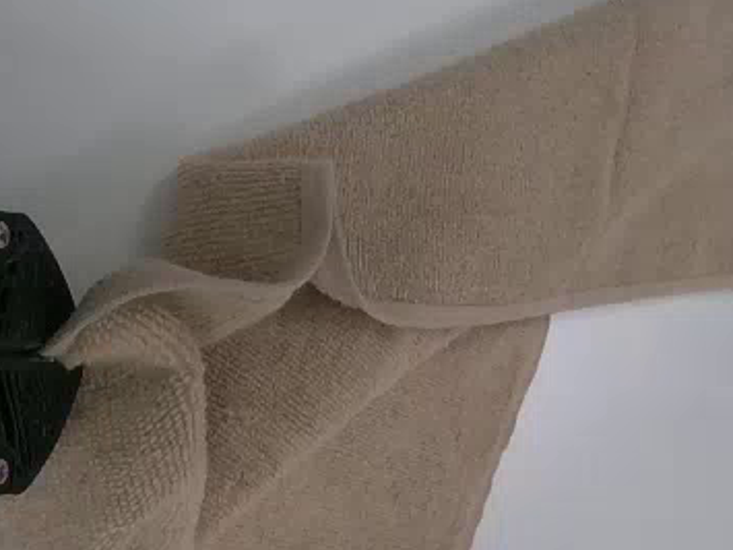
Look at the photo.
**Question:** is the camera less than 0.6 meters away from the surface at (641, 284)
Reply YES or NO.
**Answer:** YES

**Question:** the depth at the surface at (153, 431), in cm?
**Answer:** Around 21.8 centimeters.

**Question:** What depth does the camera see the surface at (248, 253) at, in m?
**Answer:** 0.264 meters.

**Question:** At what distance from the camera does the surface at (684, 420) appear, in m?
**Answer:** 0.483 meters from the camera.

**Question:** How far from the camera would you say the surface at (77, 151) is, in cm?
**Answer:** It's 26.1 centimeters away.

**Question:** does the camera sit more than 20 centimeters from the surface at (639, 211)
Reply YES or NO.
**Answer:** YES

